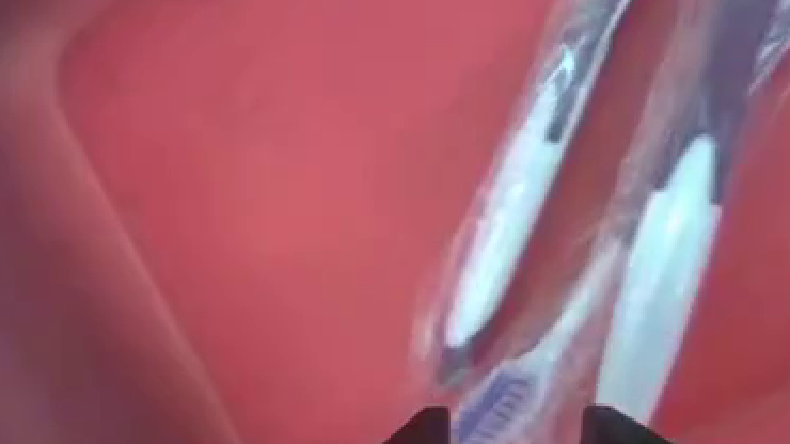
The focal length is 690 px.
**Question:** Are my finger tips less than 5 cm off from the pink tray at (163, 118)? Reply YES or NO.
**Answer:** NO

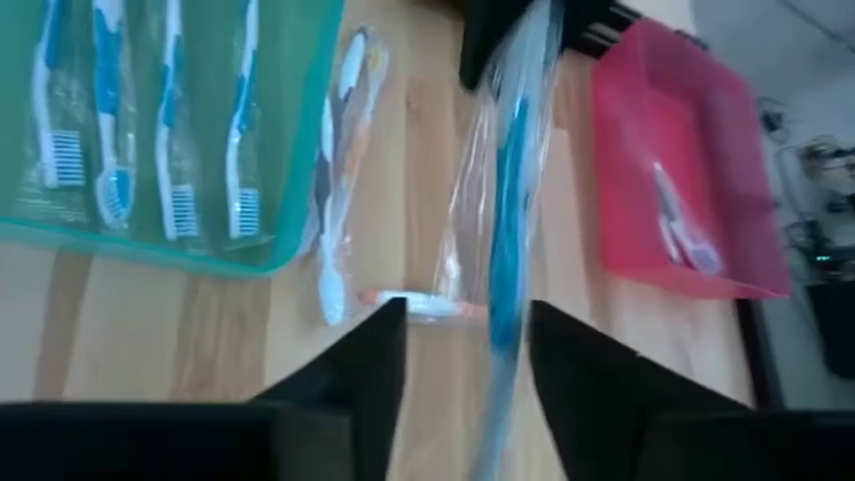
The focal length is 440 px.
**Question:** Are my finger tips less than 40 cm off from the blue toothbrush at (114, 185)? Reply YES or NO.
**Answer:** YES

